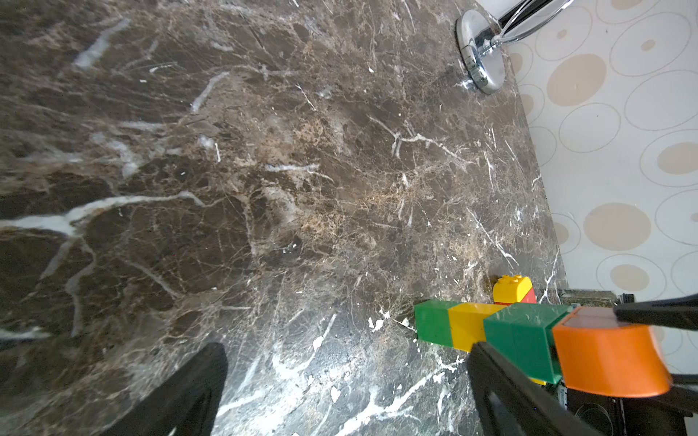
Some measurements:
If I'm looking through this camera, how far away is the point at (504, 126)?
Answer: 19.7 in
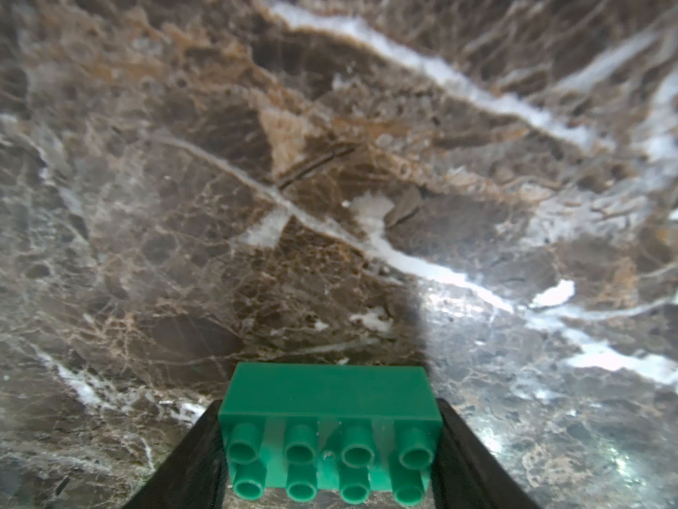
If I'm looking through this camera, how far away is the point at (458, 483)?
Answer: 3.0 in
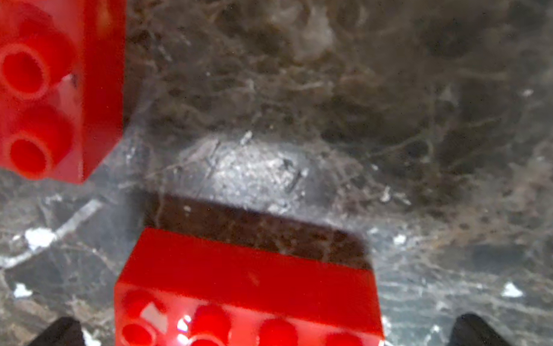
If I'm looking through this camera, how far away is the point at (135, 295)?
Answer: 3.9 in
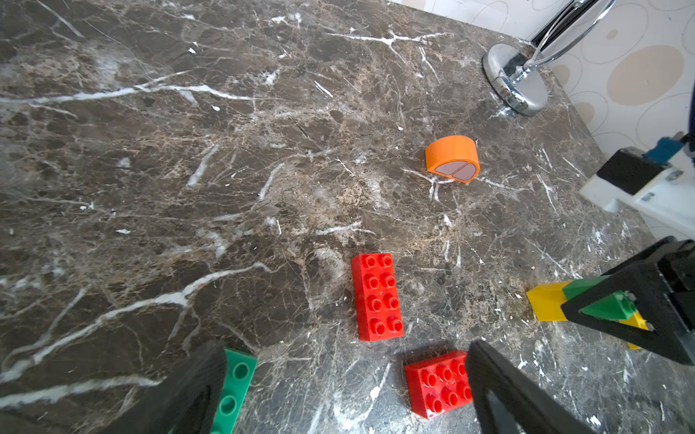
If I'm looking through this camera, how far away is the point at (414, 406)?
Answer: 7.7 in
